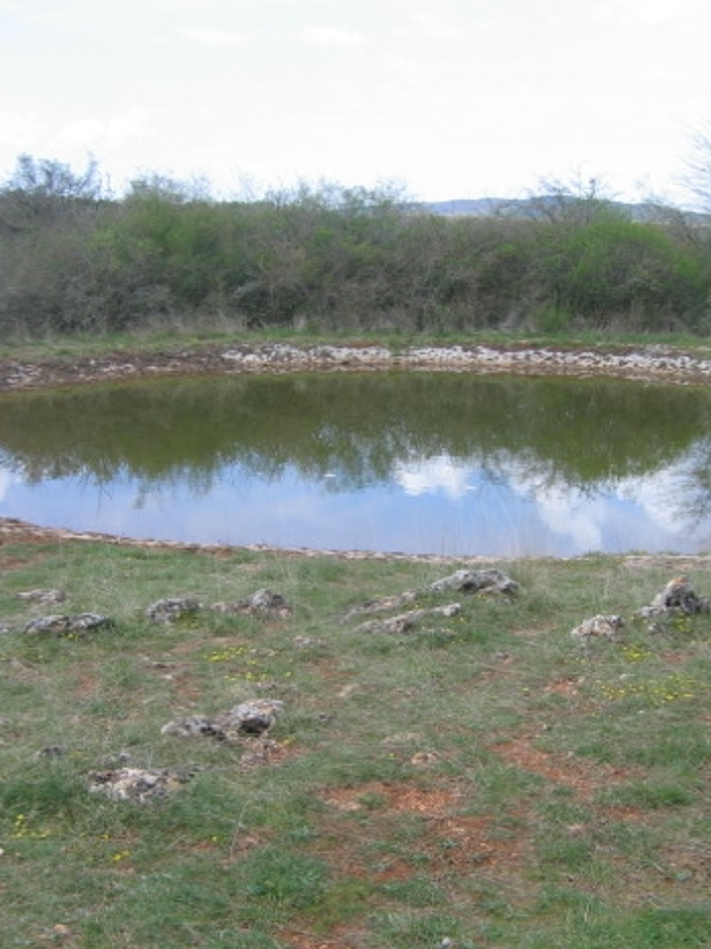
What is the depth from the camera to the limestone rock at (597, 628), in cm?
727.9
